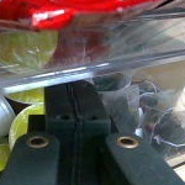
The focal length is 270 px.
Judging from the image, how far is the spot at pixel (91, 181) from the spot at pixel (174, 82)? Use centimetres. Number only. 21
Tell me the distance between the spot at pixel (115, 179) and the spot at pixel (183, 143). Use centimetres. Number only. 18
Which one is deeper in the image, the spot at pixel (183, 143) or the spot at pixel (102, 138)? spot at pixel (183, 143)
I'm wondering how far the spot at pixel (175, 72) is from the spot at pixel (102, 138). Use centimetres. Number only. 21
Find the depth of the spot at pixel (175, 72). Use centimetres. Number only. 28
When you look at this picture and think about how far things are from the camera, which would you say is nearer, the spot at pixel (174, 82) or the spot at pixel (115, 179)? spot at pixel (115, 179)
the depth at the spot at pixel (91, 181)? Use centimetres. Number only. 9
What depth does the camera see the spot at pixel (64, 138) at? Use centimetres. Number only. 8
